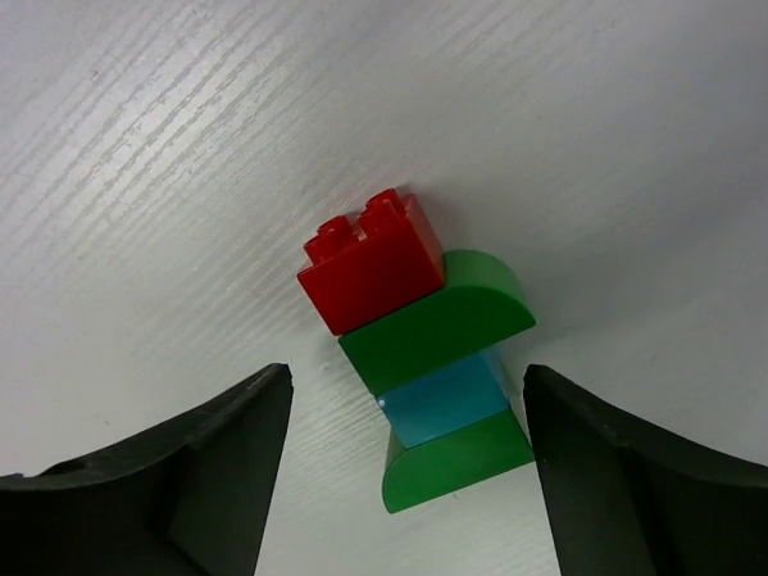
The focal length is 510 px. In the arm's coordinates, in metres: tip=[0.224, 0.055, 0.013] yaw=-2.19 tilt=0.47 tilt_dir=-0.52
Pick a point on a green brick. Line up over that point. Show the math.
Green brick: pixel (426, 471)
Where the gripper would land: (405, 376)
Gap right in the image: about 0.007 m
Gap up in the image: about -0.018 m
Image right, in the arm's axes = (cos(yaw), sin(yaw)) = (cos(-2.19), sin(-2.19)) = (-0.580, -0.814)
Image up, in the arm's axes = (-sin(yaw), cos(yaw)) = (0.814, -0.580)
Move = gap right * image right + gap up * image up = 0.007 * (-0.580, -0.814) + (-0.018) * (0.814, -0.580) = (-0.019, 0.005) m
Target = tip + move = (0.224, 0.055) + (-0.019, 0.005) = (0.205, 0.060) m
Length of the move = sqrt((-0.019)^2 + 0.005^2) = 0.01965 m
Lined up before moving (within 0.02 m)? 0.01965 < 0.02, so yes
